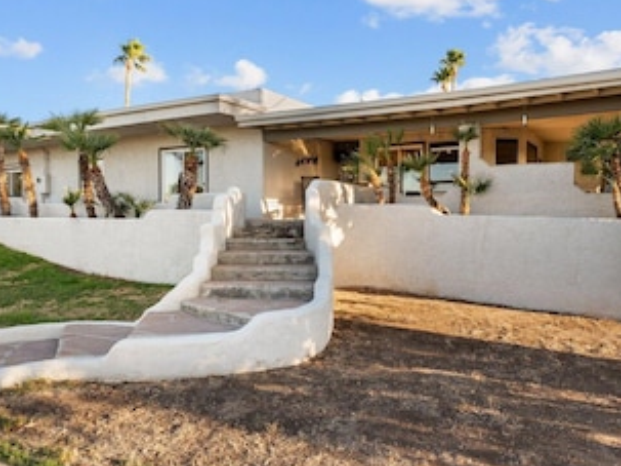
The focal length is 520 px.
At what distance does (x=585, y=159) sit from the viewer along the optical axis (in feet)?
31.7

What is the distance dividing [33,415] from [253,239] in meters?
6.06

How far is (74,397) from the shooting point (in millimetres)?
5112

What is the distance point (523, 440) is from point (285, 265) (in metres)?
5.41

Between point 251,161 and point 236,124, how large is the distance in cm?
114

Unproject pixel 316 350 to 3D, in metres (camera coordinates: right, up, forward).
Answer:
(0.12, -1.46, 6.51)

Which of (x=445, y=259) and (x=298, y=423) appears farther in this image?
(x=445, y=259)

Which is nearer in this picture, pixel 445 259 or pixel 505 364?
pixel 505 364

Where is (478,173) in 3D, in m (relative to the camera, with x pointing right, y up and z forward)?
(4.25, 1.48, 12.57)

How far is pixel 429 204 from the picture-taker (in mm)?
11697

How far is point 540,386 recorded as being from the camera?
5.43 m

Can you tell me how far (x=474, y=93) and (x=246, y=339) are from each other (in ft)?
28.5

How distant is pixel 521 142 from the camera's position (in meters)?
14.0

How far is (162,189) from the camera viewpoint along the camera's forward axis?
17.4m

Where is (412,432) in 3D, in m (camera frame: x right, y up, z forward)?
(0.89, -1.68, 4.31)

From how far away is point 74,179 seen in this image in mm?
19908

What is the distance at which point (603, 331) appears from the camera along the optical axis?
7922mm

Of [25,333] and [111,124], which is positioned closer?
[25,333]

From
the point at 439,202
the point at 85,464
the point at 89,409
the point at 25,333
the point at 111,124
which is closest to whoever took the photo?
the point at 85,464

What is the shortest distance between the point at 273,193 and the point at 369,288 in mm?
5518

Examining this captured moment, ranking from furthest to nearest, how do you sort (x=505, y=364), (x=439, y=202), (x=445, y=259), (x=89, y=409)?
1. (x=439, y=202)
2. (x=445, y=259)
3. (x=505, y=364)
4. (x=89, y=409)

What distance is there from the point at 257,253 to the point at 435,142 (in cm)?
811

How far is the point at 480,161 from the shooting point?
41.5ft
